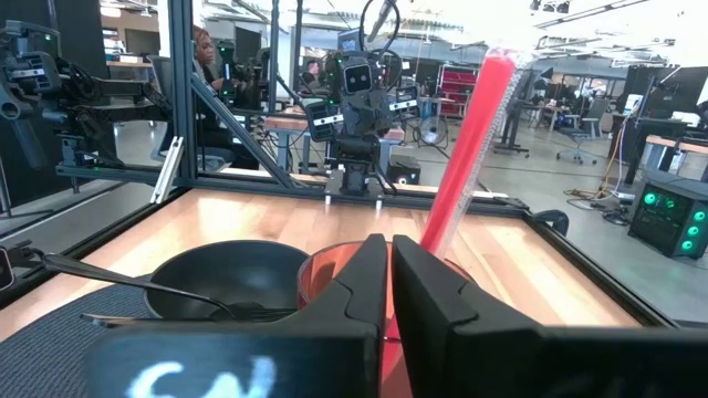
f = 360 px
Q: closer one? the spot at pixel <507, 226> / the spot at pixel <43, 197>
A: The spot at pixel <507, 226>
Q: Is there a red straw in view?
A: Yes
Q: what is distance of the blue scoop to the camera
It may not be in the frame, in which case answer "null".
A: null
